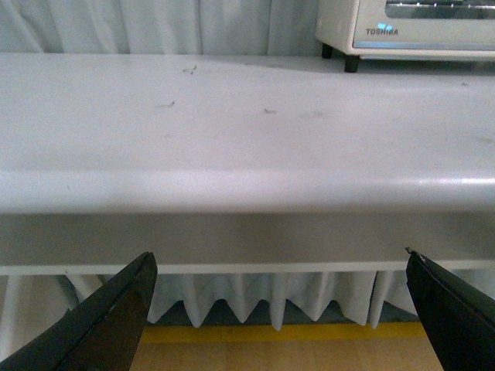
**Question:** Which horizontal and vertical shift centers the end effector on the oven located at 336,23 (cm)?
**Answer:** Right 12.1 cm and up 5.6 cm

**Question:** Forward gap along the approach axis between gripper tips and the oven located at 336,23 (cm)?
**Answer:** 42.6 cm

